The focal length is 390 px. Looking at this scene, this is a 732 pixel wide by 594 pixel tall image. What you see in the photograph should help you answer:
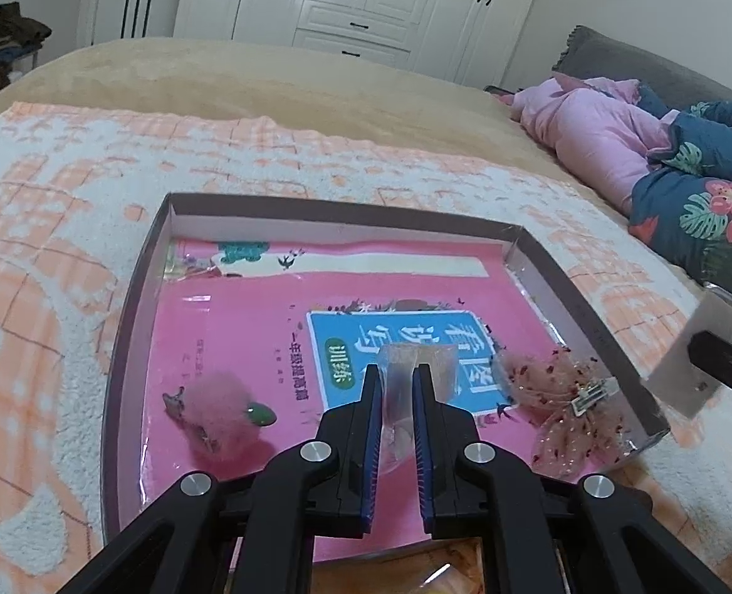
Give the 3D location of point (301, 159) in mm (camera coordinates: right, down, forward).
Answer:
(-72, -149, 401)

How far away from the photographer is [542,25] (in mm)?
2040

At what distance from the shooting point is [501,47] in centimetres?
231.7

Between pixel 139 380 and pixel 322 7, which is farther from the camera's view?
pixel 322 7

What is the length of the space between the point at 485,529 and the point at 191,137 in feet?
1.51

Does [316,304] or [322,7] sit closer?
[316,304]

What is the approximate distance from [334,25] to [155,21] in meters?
1.42

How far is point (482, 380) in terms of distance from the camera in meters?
0.23

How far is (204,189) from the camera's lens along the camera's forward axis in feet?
1.04

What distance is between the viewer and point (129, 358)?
15.5cm

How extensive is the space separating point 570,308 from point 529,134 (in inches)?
39.21

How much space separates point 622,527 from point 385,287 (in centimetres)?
23.8

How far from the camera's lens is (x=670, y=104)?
1.09 m

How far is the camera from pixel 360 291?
0.27 meters

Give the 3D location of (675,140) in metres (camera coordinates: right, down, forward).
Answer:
(0.630, -0.321, 0.554)

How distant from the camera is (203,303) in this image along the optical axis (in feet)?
0.73

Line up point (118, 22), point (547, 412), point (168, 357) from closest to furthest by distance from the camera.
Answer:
point (168, 357) → point (547, 412) → point (118, 22)

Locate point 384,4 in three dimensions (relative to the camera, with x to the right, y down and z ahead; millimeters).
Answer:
(82, -1913, 1993)

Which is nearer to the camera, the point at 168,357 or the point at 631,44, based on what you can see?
the point at 168,357

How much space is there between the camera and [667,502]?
17.4 centimetres

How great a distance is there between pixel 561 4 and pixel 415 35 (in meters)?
1.08

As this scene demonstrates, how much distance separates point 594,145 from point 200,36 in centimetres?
234.7

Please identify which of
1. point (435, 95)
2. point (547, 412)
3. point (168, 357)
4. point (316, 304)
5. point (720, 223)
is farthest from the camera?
point (435, 95)
